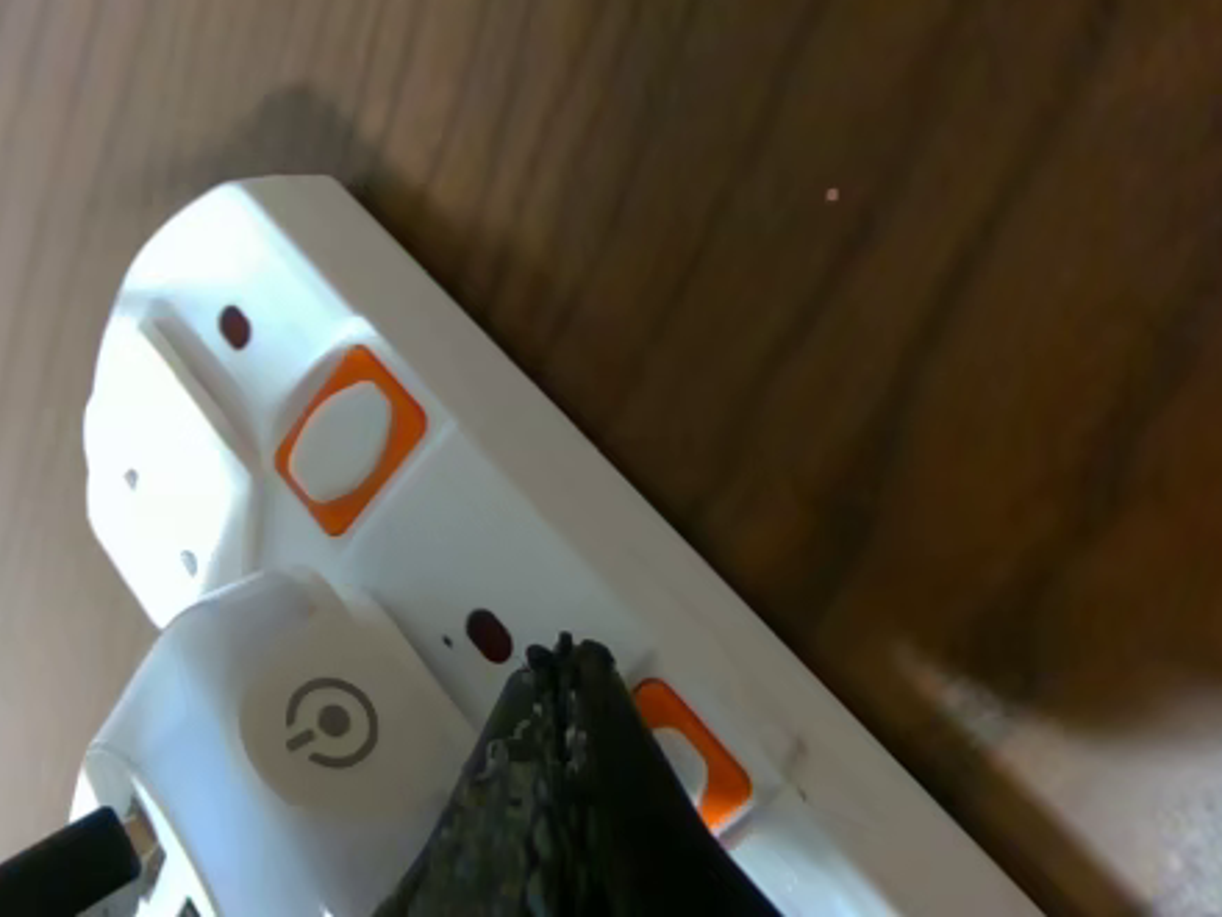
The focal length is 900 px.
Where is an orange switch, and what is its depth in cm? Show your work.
Pixel: (717, 779)
Edges: (654, 678), (735, 813)
Apparent span = sqrt((735 - 654)^2 + (813 - 678)^2) = 157 px
True span ≈ 1.6 cm
Distance from the camera = focal length * true span / apparent span = 900 * 1.6 / 157 = 9.2 cm
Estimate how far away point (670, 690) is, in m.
0.095
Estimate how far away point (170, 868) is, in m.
0.088
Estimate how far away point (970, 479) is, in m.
0.090
